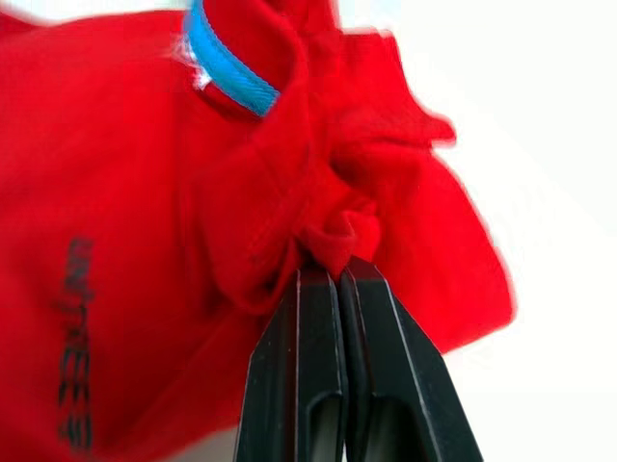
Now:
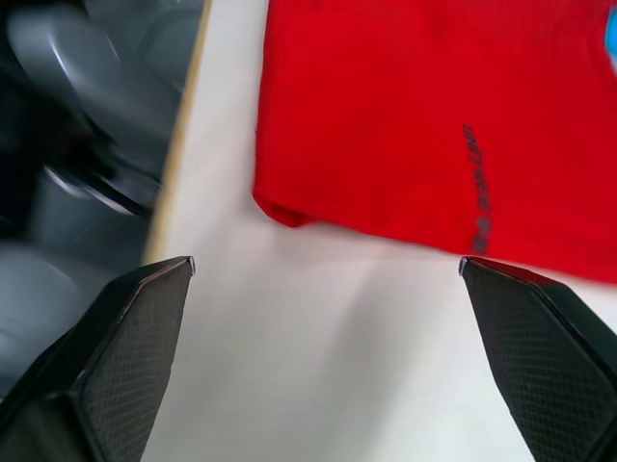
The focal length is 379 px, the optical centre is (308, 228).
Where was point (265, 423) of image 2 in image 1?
out of view
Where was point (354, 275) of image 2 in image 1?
out of view
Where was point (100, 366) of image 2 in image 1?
on the gripper
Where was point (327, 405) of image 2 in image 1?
out of view
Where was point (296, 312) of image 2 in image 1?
out of view
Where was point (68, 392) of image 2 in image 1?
on the gripper
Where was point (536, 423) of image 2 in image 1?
on the gripper
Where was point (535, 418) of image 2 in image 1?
on the gripper
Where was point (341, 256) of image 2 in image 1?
out of view
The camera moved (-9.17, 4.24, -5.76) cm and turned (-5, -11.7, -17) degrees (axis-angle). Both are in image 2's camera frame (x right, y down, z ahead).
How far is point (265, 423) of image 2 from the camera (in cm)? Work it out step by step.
Match in image 1: out of view, so can't triangulate
Depth ≈ 11.2 cm
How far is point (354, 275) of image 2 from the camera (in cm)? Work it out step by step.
Match in image 1: out of view, so can't triangulate
Depth ≈ 13.9 cm
